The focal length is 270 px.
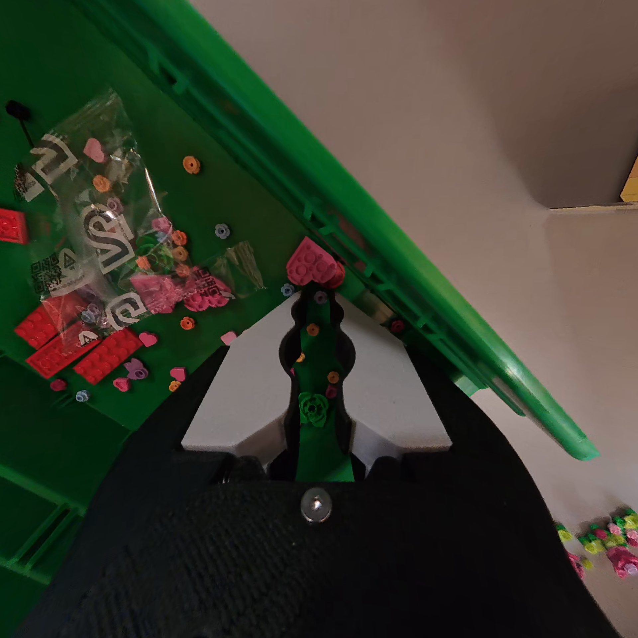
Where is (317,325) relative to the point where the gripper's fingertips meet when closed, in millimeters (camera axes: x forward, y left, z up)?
(7, 1, -18)

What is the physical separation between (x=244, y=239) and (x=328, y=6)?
10.5cm

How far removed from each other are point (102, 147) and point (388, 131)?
137 millimetres

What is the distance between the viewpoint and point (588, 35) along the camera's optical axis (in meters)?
0.117

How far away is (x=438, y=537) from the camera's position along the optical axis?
0.046 metres

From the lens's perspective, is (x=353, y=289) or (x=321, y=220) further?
(x=353, y=289)

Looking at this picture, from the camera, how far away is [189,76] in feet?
0.182

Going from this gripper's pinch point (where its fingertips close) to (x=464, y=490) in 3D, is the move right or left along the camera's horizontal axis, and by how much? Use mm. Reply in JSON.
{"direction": "right", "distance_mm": 31}

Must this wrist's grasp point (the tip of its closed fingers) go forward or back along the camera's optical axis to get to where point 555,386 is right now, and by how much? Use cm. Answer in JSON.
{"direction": "forward", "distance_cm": 2.6}

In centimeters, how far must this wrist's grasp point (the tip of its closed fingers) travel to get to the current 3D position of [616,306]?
17.8

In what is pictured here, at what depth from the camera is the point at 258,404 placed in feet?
0.245

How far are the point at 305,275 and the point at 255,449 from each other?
3.85 inches

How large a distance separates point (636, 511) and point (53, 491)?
412 millimetres

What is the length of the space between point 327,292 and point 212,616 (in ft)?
0.422

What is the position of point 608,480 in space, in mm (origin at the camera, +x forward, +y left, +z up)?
(207, -225, -125)

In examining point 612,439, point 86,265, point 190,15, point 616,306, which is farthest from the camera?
point 612,439

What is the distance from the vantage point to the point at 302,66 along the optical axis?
0.121 m

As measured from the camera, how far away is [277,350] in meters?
0.094

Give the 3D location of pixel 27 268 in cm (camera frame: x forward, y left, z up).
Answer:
(14.8, 16.2, 2.8)

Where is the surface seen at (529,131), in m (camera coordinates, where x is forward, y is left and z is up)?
(0.130, -0.102, 0.091)

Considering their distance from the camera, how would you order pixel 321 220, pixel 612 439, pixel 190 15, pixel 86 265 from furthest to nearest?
pixel 612 439 > pixel 86 265 > pixel 321 220 > pixel 190 15

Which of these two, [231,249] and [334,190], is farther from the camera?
[231,249]

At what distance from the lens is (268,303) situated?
15.6 cm

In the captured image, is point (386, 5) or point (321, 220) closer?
point (321, 220)

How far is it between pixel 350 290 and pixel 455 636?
131 mm

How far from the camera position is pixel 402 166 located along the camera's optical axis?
0.135 metres

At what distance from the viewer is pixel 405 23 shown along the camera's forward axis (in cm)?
11.6
